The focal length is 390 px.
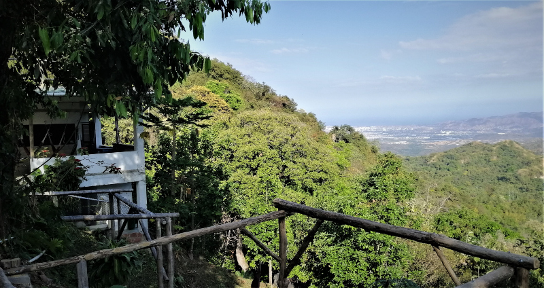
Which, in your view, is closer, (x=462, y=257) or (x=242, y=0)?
(x=242, y=0)

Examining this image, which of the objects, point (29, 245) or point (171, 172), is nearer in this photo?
point (29, 245)

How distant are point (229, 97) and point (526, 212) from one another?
23.9 m

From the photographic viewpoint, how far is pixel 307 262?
47.5 ft

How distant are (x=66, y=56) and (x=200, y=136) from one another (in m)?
11.1

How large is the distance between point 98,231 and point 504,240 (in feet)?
53.2

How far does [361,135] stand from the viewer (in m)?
37.2

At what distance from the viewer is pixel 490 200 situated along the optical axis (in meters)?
30.8

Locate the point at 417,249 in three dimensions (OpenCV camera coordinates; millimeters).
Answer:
(5041, 3672, 13484)

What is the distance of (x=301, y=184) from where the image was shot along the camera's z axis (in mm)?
17656

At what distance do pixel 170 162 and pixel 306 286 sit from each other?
8.02 m

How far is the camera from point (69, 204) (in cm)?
643

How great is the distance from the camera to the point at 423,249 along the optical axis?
1359 centimetres

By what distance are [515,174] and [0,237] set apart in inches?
1717

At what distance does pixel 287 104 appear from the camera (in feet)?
113

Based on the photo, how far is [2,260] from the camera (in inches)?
99.7

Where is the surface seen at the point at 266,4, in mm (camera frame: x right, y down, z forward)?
(-49, -1196, 3324)

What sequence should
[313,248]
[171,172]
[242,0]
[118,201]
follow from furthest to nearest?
[313,248] → [171,172] → [118,201] → [242,0]

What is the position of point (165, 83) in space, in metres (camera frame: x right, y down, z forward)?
(-0.88, -0.50, 3.19)

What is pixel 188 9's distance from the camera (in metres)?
2.68

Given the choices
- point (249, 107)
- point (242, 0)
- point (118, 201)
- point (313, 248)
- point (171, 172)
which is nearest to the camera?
point (242, 0)

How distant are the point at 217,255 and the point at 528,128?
173 ft
